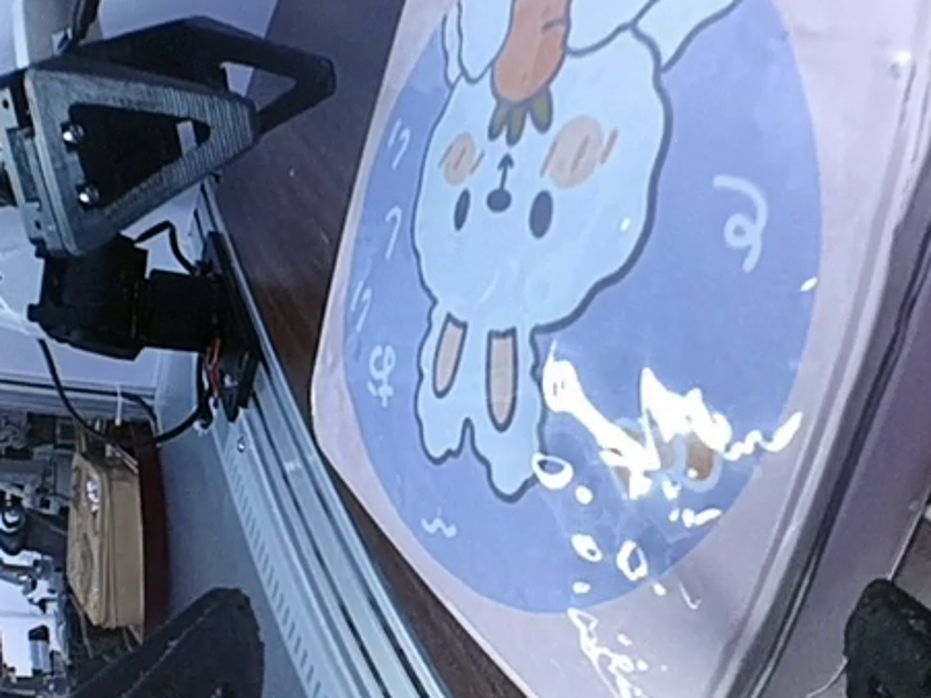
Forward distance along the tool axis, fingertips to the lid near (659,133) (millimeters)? The approach depth from the fingertips to the lid near (659,133) is about 60 millimeters.
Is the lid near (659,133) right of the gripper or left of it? Relative to the gripper, the lid near (659,133) is on the right.
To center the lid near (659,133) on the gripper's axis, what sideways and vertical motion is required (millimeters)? To line the gripper up with the lid near (659,133) in its own frame, it should move 20 millimeters right and 59 millimeters up.
